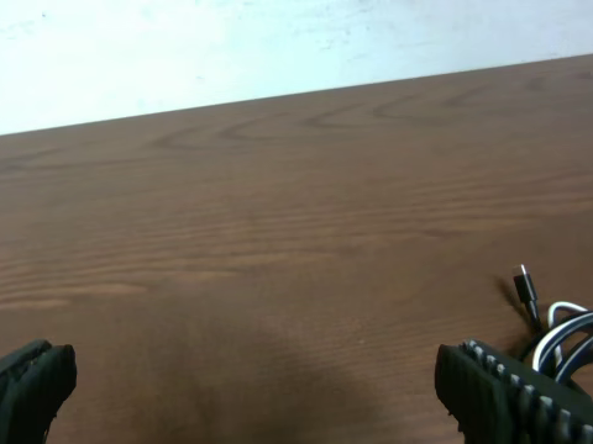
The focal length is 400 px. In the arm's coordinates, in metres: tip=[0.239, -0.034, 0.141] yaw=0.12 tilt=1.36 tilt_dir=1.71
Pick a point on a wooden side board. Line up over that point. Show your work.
Wooden side board: pixel (256, 246)
Going straight down, the gripper lands: below the image
Error right in the image ≈ -0.012 m
Error up in the image ≈ 0.214 m
Image right, in the arm's axes = (cos(yaw), sin(yaw)) = (cos(0.12), sin(0.12)) = (0.993, 0.120)
Image up, in the arm's axes = (-sin(yaw), cos(yaw)) = (-0.120, 0.993)
Move = error right · image right + error up · image up = -0.012 · (0.993, 0.120) + 0.214 · (-0.120, 0.993) = (-0.038, 0.211) m
Target = tip + move = (0.239, -0.034) + (-0.038, 0.211) = (0.201, 0.177) m
Length of the move = √((-0.038)² + 0.211²) = 0.214 m
Already lined up (within 0.02 m)? 0.214 ≥ 0.02, so no
